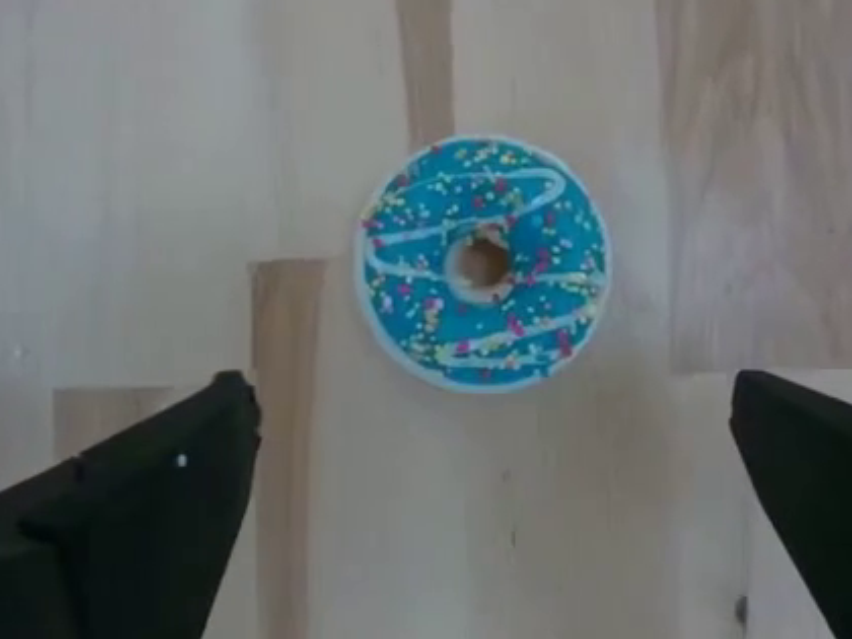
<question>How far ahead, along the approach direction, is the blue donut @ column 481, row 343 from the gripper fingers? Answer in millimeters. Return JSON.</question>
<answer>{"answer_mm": 13}</answer>
